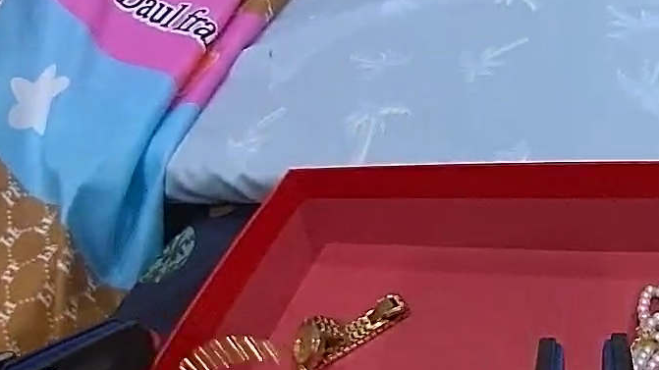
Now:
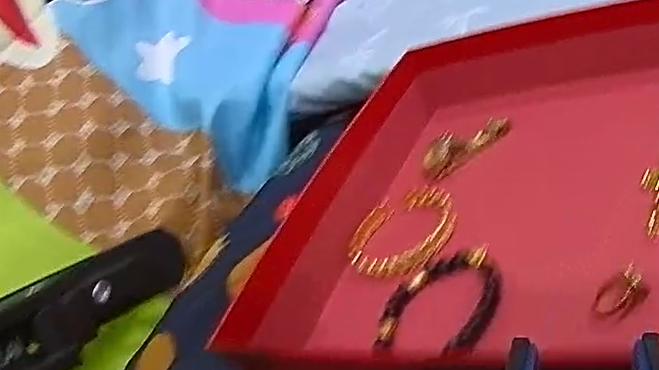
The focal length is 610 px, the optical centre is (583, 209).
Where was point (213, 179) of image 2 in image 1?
[72, 280]
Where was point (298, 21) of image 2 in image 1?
[192, 70]
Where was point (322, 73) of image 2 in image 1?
[202, 160]
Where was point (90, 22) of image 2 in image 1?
out of view
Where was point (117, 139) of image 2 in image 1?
out of view
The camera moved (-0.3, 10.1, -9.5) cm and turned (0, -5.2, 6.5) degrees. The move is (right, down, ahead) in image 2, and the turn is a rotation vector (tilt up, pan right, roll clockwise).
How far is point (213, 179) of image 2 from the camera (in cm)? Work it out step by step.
In image 1: (72, 280)
Lens distortion: too large to triangulate
Depth by eye ~ 39.6 cm
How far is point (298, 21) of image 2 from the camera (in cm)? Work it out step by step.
In image 1: (192, 70)
Lens distortion: too large to triangulate
Depth by eye ~ 50.5 cm
